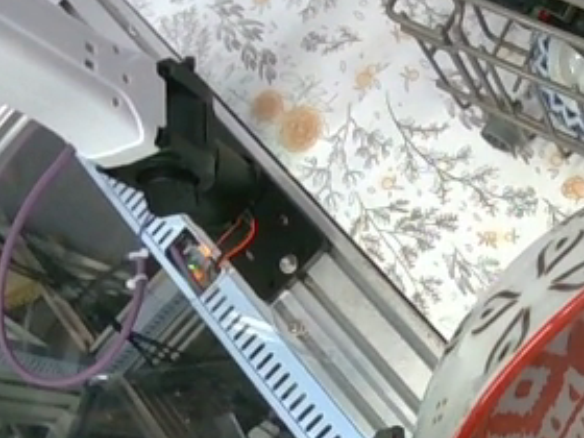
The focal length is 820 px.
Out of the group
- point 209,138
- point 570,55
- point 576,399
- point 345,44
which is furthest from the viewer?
point 345,44

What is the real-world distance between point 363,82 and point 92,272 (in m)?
0.29

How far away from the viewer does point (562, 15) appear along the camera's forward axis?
0.39m

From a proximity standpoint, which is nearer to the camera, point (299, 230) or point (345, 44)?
point (299, 230)

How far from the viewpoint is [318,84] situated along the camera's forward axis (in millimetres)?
694

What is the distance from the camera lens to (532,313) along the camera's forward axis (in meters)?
0.10

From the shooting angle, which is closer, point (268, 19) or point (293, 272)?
point (293, 272)

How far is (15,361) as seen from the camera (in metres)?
0.74

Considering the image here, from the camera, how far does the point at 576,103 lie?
47.7cm

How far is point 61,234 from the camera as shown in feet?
2.55

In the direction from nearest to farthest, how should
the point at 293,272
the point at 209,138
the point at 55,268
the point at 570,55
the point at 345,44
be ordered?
the point at 570,55 → the point at 209,138 → the point at 293,272 → the point at 345,44 → the point at 55,268

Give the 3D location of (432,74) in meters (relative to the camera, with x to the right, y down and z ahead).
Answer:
(0.110, -0.111, 0.645)

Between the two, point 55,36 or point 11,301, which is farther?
point 11,301

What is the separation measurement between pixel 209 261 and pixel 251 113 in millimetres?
130

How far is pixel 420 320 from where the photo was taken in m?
0.58

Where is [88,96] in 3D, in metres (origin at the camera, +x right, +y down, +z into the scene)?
(-0.113, -0.067, 0.505)

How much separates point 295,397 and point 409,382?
9.2cm

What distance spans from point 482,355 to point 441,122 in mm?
534

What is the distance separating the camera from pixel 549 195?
22.35 inches

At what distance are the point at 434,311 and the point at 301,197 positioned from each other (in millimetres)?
150

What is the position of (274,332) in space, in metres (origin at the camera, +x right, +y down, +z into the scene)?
(-0.013, 0.088, 0.638)

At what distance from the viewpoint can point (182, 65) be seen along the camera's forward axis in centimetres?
59.0
